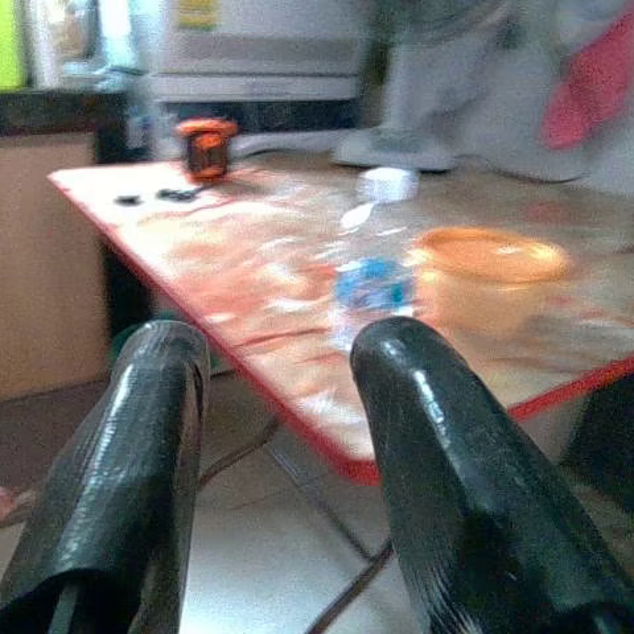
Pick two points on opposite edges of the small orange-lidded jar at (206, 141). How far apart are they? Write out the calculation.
Real size ≈ 10.3 cm
Endpoints: (206, 118), (206, 182)
Size in pixels = 182 - 118 = 64 px
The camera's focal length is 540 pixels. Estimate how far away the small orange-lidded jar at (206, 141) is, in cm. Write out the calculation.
Distance = focal length · real size / size in pixels = 540 · 10.3 / 64 = 86.9 cm
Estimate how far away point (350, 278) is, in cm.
39.6
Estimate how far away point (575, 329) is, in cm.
45.8
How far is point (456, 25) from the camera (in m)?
0.92
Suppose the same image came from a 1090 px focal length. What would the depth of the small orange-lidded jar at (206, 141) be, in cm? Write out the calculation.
Distance = focal length · real size / size in pixels = 1090 · 10.3 / 64 = 175.4 cm
